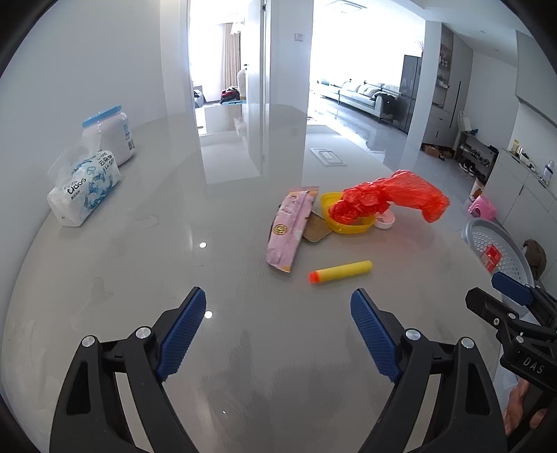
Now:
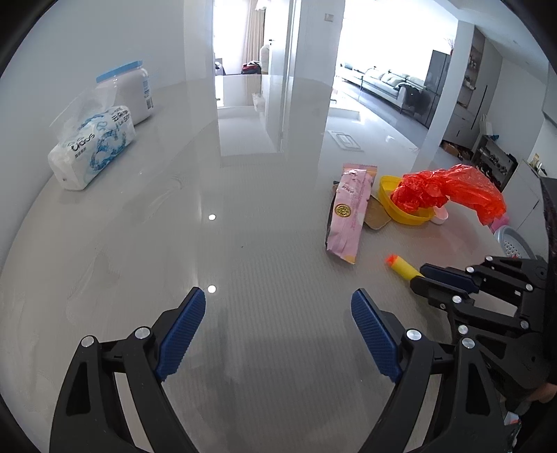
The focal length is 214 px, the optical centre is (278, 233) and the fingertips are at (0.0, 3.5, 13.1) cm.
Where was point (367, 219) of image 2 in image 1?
[306, 233]
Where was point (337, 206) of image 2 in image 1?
[275, 226]
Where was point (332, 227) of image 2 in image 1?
[270, 244]
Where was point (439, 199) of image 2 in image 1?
[377, 206]
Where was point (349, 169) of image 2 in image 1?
[292, 192]
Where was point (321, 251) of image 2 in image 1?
[266, 264]
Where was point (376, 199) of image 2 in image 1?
[317, 215]
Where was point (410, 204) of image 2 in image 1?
[348, 215]
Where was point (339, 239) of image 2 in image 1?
[275, 253]
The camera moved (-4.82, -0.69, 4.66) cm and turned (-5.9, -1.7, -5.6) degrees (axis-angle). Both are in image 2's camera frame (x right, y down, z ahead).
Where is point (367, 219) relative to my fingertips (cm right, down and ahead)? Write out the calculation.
Match in image 1: (306, 233)
Lens distortion: too large to triangulate
Depth by eye: about 20.5 cm
Right of the camera: about 9.0 cm
Down from the camera: about -1.4 cm
From the fingertips = (right, down, depth) - fingertips = (9.0, -1.4, 20.5) - (0.0, 3.5, 13.1) = (9.0, -4.9, 7.4) cm
Between the fingers? no
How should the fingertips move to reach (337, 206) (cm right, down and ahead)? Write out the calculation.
Match in image 1: (275, 226)
Lens distortion: small
With the camera's turn undone = (275, 226) rotated by (5.9, 1.7, 5.6) degrees = (283, 204)
Shift in x = 283 - 337 = -54 px
Pixels from centre = 283 - 278 = 5 px
Depth = (focal length * move right - pixels from centre * move ahead) / shift = (214 * (-4.82) - 5 * 4.66) / (-54) = (-1031.48 - 23.3) / (-54) = -1054.78 / (-54) = 19.5 cm
Right of the camera: about 5.5 cm
Down from the camera: about -2.5 cm
From the fingertips = (right, down, depth) - fingertips = (5.5, -2.5, 19.5) - (0.0, 3.5, 13.1) = (5.5, -6.0, 6.4) cm
Between the fingers? no
